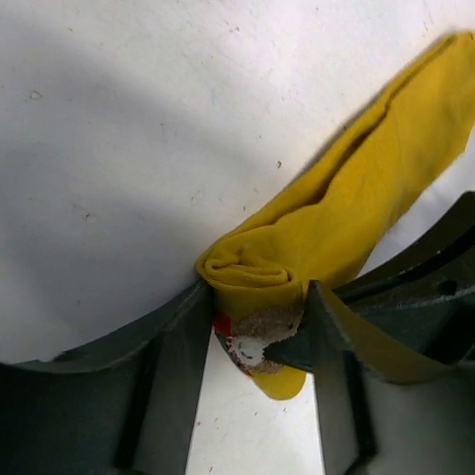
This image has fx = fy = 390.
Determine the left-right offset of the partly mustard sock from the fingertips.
Right by 25 mm

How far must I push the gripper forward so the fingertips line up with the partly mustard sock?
About 33 mm

